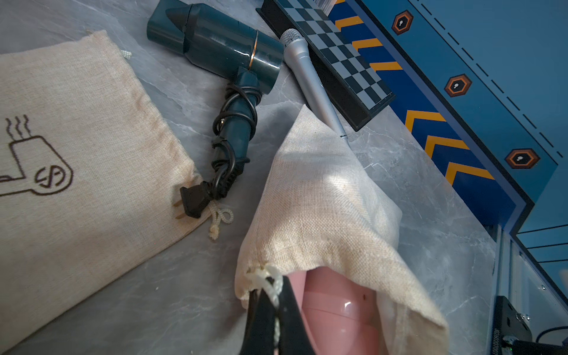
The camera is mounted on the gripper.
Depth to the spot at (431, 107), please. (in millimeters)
About 511 mm from the camera.
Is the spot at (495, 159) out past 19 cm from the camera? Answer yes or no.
Yes
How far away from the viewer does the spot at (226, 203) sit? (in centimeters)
Roughly 21.2 cm.
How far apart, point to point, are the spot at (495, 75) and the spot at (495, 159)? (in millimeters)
About 172 mm.
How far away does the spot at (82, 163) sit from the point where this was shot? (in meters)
Roughly 0.168 m.
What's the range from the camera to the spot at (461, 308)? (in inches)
12.0 in from the camera.
